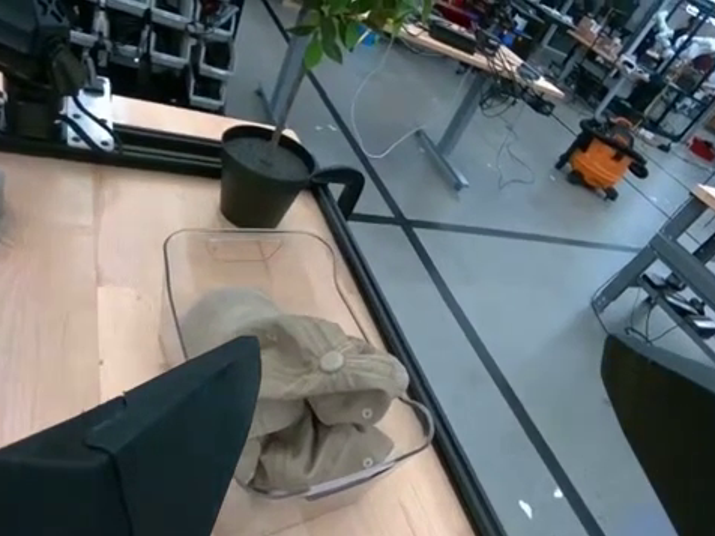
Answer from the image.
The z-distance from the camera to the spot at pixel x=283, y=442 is 14.4 inches.
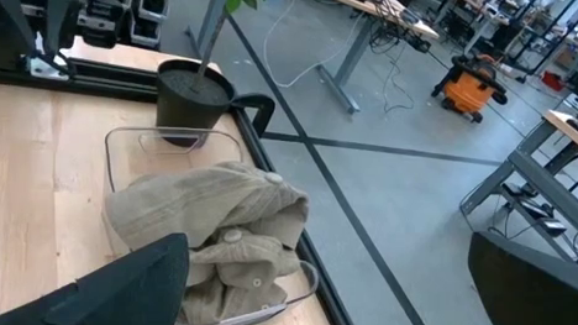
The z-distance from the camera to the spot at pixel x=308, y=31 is 155.2 inches.
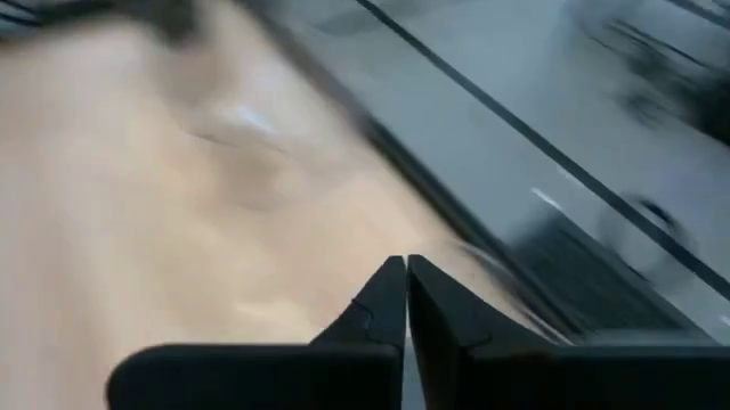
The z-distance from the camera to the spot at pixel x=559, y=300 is 12.1 inches.
